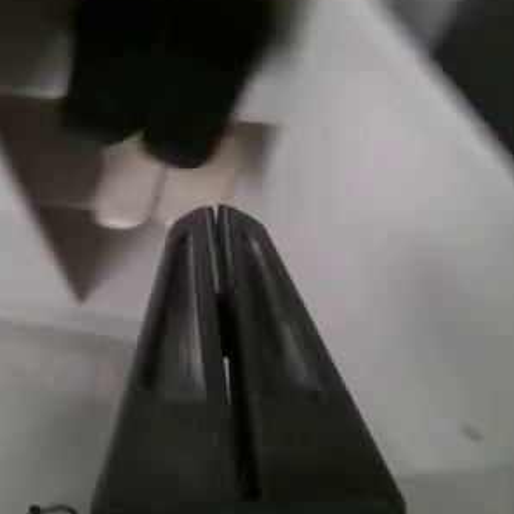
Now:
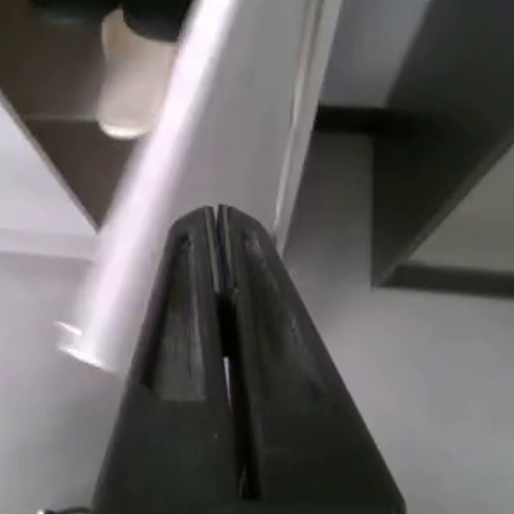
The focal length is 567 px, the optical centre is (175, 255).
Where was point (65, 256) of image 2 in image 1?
[44, 324]
